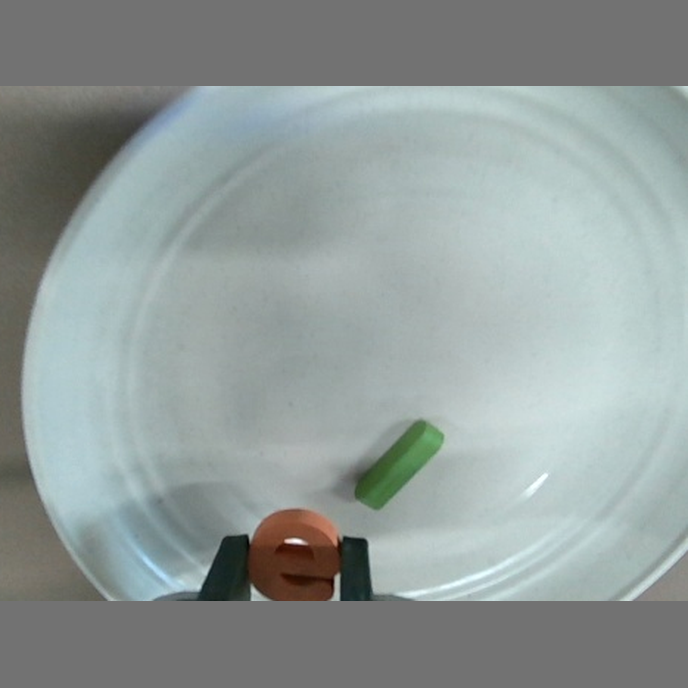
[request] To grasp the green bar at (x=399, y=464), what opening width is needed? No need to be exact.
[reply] 11 millimetres
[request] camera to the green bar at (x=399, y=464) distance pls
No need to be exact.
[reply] 172 millimetres
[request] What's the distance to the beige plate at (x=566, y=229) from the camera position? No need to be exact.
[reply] 151 millimetres
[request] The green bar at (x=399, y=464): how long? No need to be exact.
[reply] 32 millimetres
